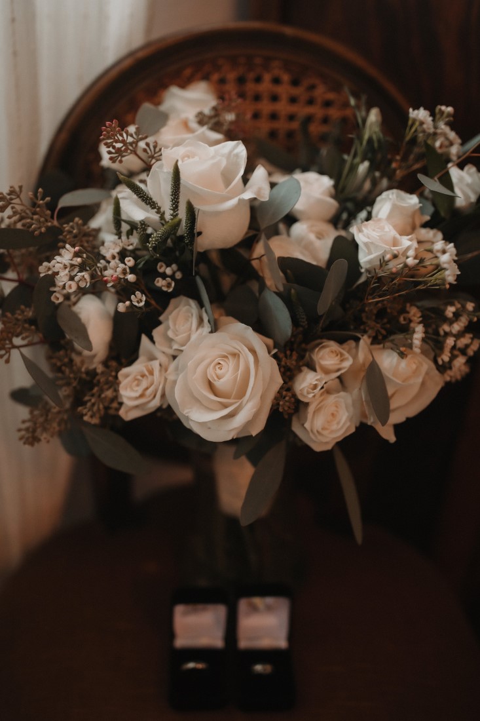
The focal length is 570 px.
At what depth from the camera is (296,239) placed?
0.57 metres

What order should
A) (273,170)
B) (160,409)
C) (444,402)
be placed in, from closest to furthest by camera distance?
(160,409), (273,170), (444,402)

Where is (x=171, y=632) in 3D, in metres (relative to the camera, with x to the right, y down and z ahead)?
(-0.09, 0.35, 0.73)

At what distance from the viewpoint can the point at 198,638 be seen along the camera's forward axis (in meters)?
0.75

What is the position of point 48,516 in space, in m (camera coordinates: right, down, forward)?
(-0.34, 0.28, 1.02)

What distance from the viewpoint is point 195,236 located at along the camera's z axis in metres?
0.49

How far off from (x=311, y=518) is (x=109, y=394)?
0.60 metres

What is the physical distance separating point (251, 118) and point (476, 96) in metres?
0.36

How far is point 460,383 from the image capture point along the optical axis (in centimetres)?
105

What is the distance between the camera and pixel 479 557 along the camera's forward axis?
39.5 inches

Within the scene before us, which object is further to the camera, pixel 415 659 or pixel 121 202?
pixel 415 659

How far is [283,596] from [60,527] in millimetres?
592

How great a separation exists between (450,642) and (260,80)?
85 centimetres

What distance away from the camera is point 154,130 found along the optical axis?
1.94ft

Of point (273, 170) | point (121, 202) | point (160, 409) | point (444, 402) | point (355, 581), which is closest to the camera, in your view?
point (121, 202)

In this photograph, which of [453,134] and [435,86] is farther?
[435,86]

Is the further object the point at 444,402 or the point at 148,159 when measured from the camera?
the point at 444,402

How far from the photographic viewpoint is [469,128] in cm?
92

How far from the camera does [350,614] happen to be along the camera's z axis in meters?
0.83

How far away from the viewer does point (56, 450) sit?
0.94 m

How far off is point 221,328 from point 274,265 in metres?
0.07

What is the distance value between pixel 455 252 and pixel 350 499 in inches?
10.4

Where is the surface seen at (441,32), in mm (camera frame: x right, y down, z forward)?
(308, -502, 873)
